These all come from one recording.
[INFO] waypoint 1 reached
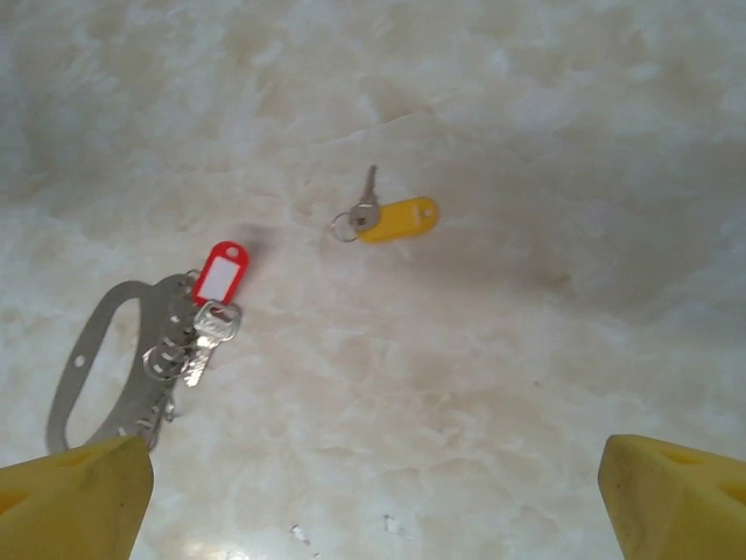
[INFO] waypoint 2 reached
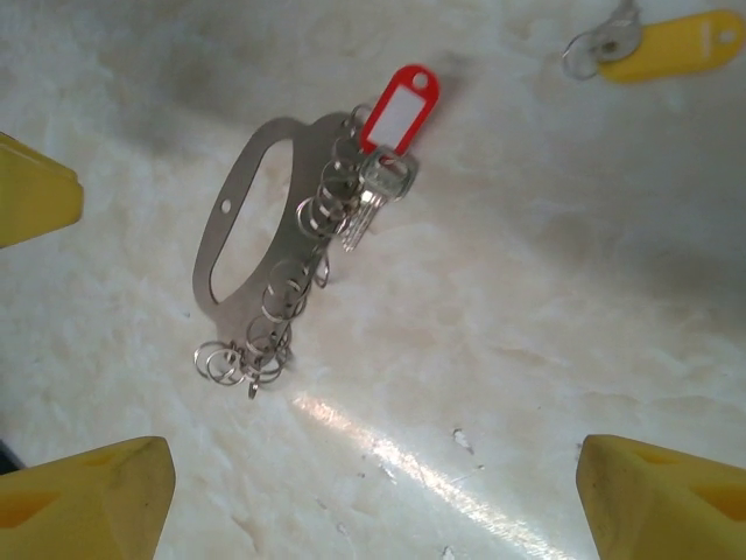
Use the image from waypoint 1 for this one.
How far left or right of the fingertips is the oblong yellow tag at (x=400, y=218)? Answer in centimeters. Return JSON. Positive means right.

{"right_cm": 1.6}

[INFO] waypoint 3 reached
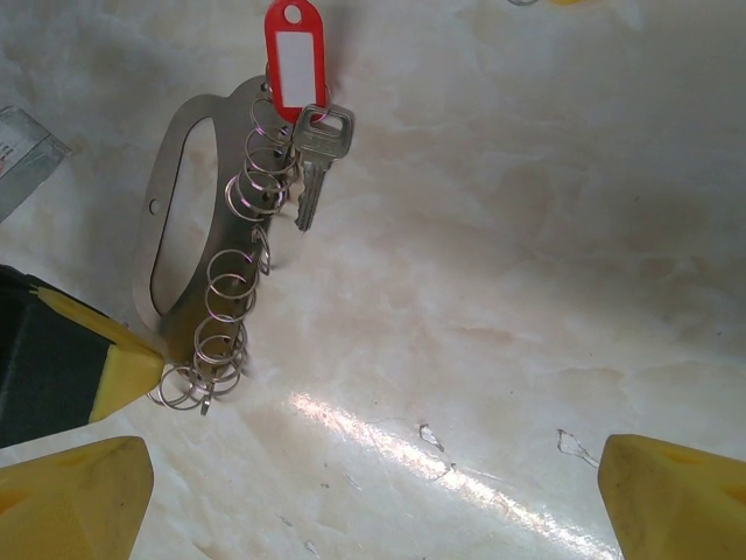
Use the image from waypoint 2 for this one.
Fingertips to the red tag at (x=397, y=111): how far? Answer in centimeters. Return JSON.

{"estimate_cm": 16.0}

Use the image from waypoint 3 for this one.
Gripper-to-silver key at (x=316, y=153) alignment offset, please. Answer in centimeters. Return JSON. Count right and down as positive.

{"right_cm": -2.4, "down_cm": -3.8}

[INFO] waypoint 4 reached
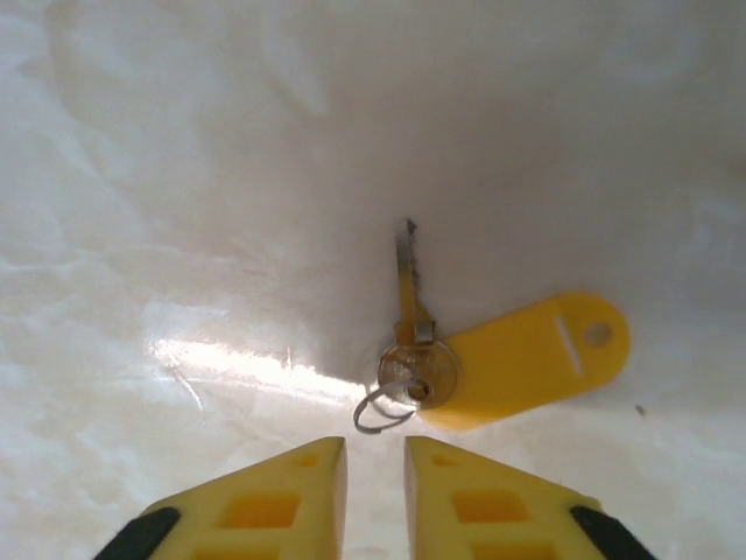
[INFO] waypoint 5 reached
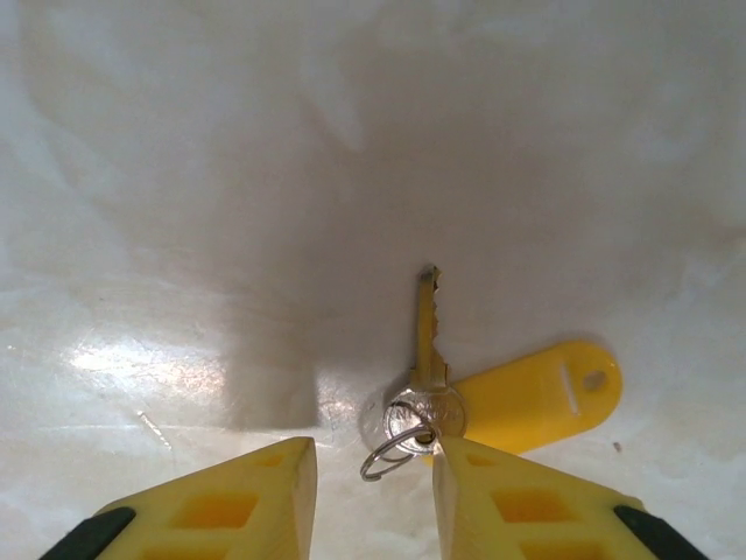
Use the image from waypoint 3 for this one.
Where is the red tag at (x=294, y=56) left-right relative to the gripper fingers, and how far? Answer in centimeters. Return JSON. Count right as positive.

{"right_cm": -3.1}

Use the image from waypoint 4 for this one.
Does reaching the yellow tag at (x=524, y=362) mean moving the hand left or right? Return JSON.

{"estimate": "right"}

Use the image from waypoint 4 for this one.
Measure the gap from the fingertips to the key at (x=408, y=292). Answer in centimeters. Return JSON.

{"estimate_cm": 3.5}

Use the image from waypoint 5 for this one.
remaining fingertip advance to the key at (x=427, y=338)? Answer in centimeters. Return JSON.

{"estimate_cm": 1.3}

